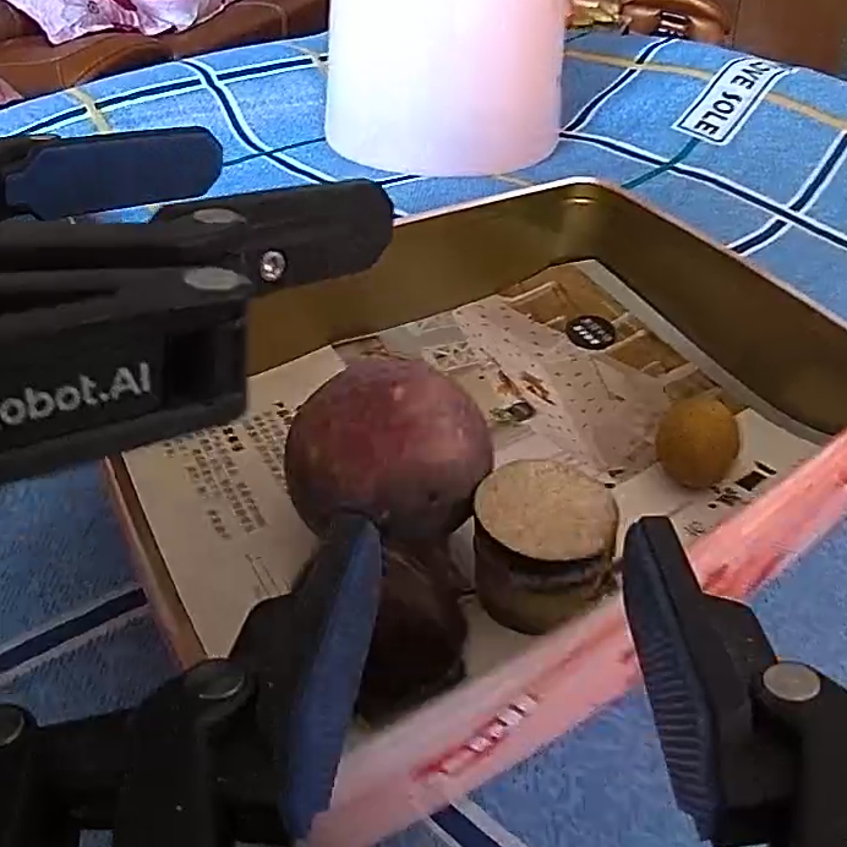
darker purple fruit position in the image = column 415, row 633
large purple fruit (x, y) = column 387, row 449
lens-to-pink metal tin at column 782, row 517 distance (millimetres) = 161
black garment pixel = not in this picture
